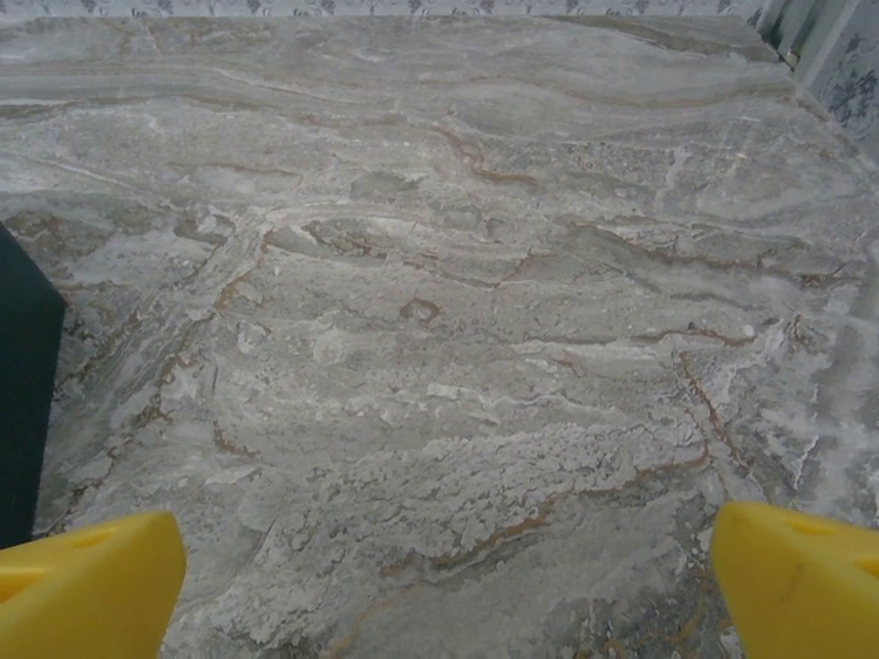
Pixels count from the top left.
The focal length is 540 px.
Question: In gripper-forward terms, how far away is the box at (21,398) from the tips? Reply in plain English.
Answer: Along the gripper's pointing direction, the box at (21,398) lies ahead of the fingertips by 6.9 centimetres.

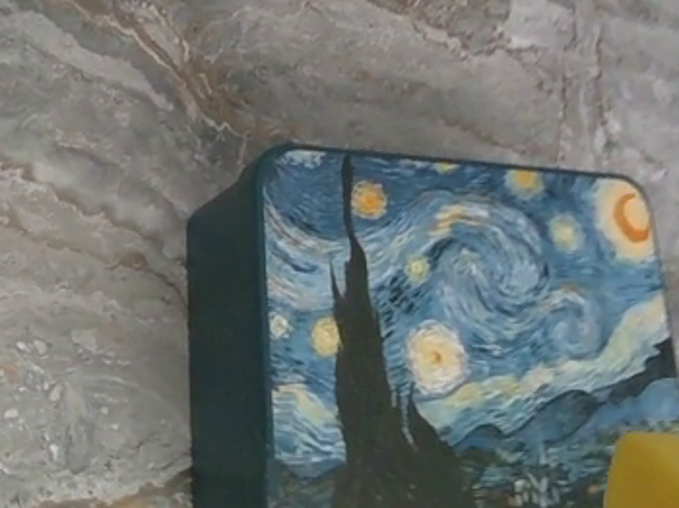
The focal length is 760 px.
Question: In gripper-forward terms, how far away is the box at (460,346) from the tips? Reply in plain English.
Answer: Along the gripper's pointing direction, the box at (460,346) lies ahead of the fingertips by 13.5 centimetres.

